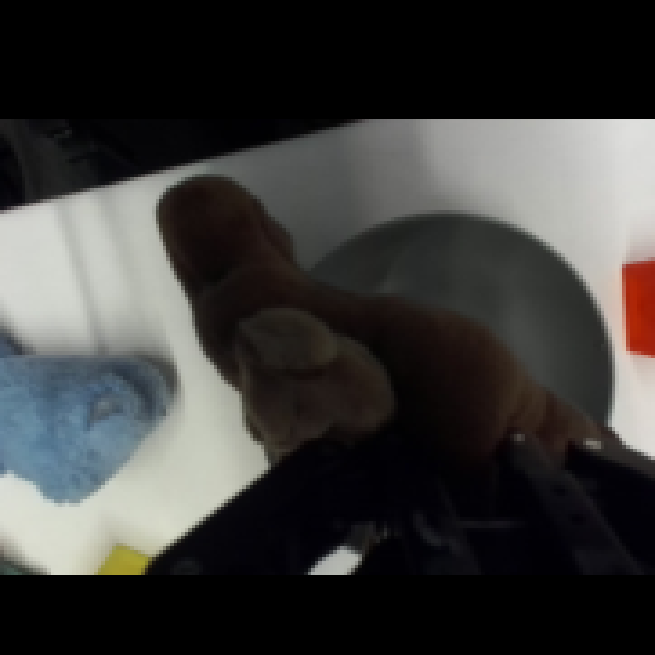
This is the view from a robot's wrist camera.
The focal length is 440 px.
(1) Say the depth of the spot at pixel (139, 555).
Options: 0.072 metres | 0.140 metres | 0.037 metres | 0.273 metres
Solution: 0.273 metres
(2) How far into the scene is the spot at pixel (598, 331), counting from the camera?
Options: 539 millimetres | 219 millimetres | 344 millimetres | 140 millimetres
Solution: 219 millimetres
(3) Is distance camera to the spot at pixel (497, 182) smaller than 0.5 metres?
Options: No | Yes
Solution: Yes
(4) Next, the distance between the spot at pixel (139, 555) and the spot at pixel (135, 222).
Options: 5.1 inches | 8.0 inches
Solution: 8.0 inches
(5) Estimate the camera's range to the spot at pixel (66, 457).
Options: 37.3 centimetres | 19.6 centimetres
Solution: 19.6 centimetres
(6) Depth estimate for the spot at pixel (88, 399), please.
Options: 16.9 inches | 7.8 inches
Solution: 7.8 inches
